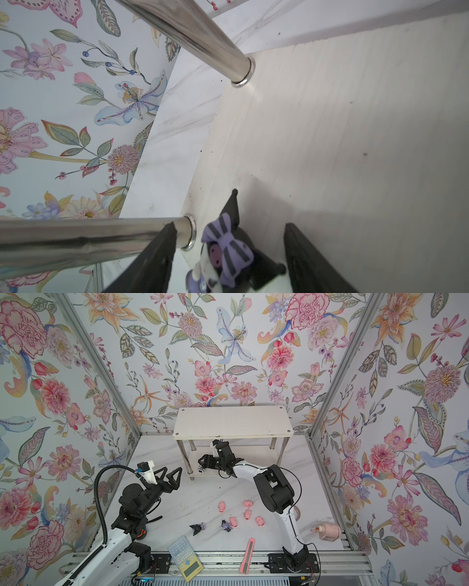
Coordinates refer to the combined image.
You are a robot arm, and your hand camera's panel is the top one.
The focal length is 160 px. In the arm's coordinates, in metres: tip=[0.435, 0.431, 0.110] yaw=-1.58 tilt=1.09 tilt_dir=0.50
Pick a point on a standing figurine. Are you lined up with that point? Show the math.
Standing figurine: at (226, 254)
Going straight down, the gripper lands at: (226, 231)
Gap right in the picture ≈ 0.005 m
Gap up in the picture ≈ -0.009 m
Picture right, in the arm's axes = (cos(yaw), sin(yaw)) = (cos(-1.58), sin(-1.58)) = (-0.009, -1.000)
Picture up, in the arm's axes = (-sin(yaw), cos(yaw)) = (1.000, -0.009)
Move = gap right × picture right + gap up × picture up = 0.005 × (-0.009, -1.000) + (-0.009) × (1.000, -0.009) = (-0.009, -0.005) m
New position = tip + move = (0.435, 0.431) + (-0.009, -0.005) = (0.426, 0.426) m
Length of the move = √((-0.009)² + (-0.005)²) = 0.010 m
Lined up (within 0.02 m)? 0.010 < 0.02, so yes
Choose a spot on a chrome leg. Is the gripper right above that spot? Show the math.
Chrome leg: at (101, 236)
Going straight down, the gripper lands at: (226, 231)
Gap right in the picture ≈ -0.070 m
Gap up in the picture ≈ -0.003 m
Picture right, in the arm's axes = (cos(yaw), sin(yaw)) = (cos(-1.58), sin(-1.58)) = (-0.009, -1.000)
Picture up, in the arm's axes = (-sin(yaw), cos(yaw)) = (1.000, -0.009)
Move = gap right × picture right + gap up × picture up = -0.070 × (-0.009, -1.000) + (-0.003) × (1.000, -0.009) = (-0.002, 0.070) m
New position = tip + move = (0.435, 0.431) + (-0.002, 0.070) = (0.433, 0.501) m
Length of the move = √((-0.002)² + 0.070²) = 0.070 m
Lined up (within 0.02 m)? 0.070 ≥ 0.02, so no
